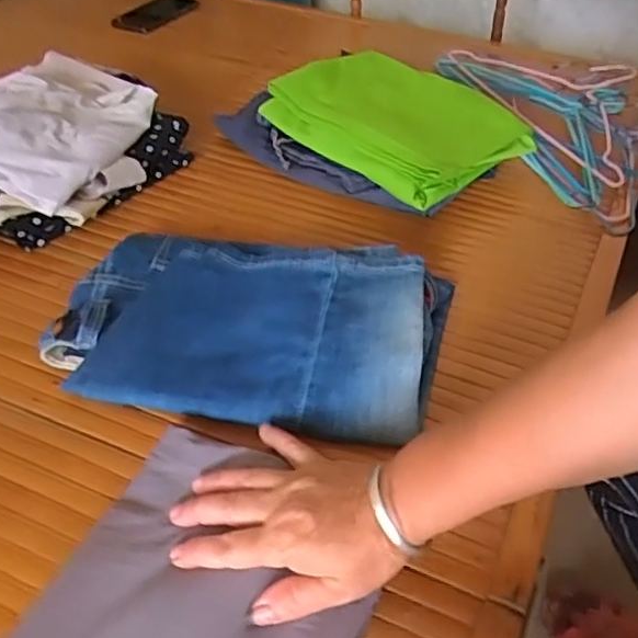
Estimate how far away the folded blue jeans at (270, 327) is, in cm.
54.9
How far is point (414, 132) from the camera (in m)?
0.74
